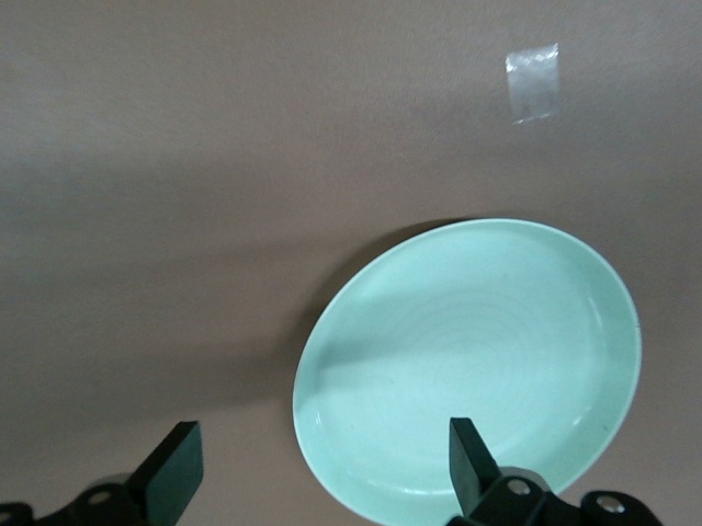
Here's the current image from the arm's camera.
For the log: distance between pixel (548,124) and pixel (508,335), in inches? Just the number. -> 4.4
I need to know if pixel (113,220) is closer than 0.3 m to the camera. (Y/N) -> Y
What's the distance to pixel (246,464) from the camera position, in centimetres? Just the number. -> 24.1
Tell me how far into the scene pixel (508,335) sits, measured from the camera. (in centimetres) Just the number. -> 23.2
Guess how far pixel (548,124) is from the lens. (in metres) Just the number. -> 0.202
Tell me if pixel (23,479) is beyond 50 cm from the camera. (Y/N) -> N
